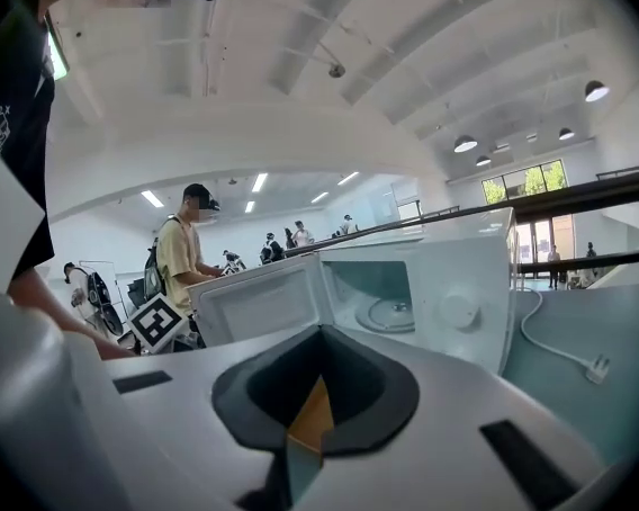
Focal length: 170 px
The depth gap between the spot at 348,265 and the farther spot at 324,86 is 1.62 meters.
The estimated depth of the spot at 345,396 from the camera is 0.08 meters.
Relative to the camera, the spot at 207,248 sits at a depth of 4.66 meters.
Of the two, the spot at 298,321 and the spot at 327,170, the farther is the spot at 327,170.
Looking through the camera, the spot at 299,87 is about 2.04 meters away.
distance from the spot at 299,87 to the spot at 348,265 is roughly 3.20 meters
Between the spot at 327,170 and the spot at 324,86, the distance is 1.61 meters.
